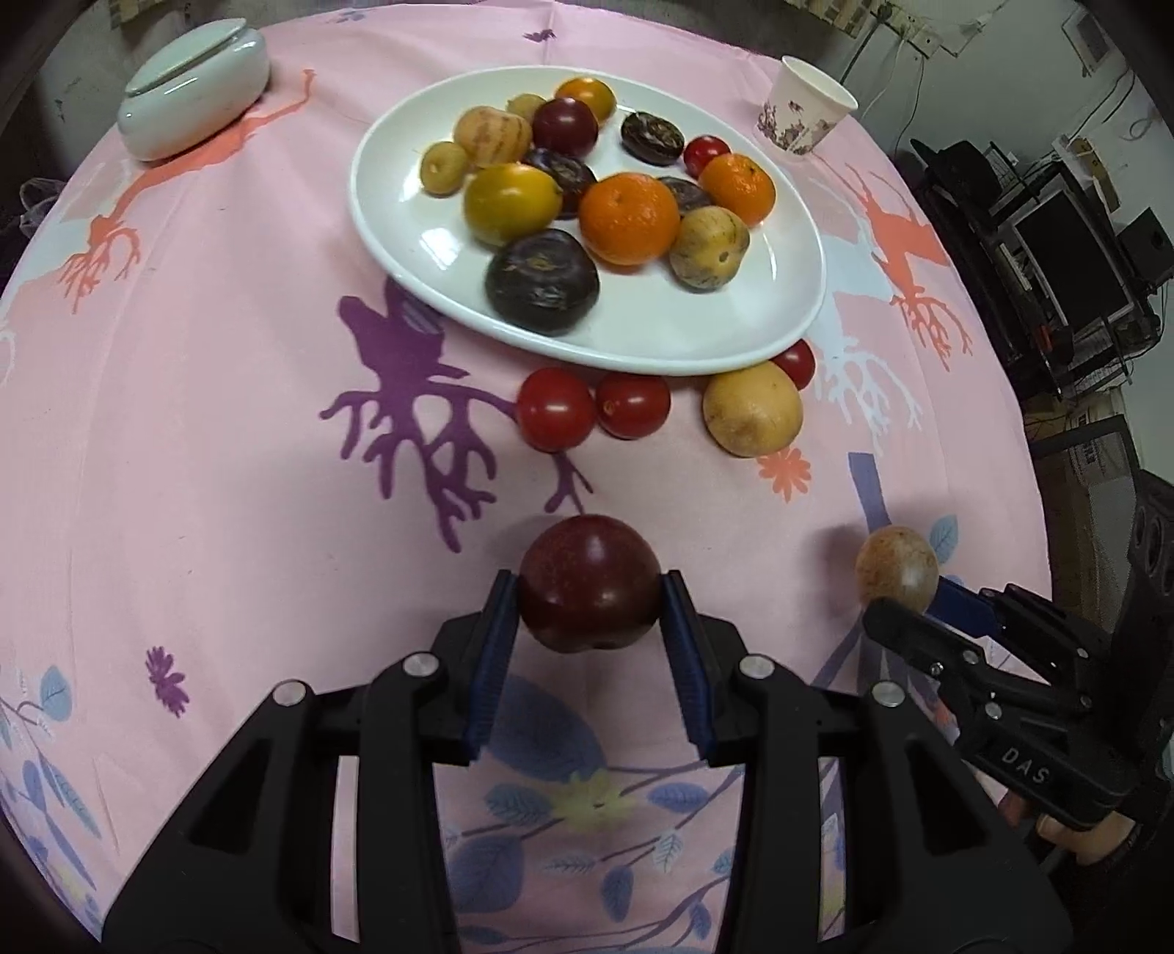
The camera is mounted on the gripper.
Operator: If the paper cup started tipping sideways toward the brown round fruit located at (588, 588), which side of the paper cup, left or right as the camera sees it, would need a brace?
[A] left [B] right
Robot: [A] left
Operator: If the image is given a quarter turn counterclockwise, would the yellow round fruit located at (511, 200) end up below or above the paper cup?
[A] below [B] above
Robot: [A] below
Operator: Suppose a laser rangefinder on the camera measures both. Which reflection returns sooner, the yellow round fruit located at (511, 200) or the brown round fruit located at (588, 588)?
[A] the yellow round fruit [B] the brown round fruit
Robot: [B] the brown round fruit
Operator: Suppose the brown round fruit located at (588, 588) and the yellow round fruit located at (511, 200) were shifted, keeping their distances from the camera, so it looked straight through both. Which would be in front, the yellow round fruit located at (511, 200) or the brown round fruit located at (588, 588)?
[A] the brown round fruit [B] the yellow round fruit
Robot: [A] the brown round fruit
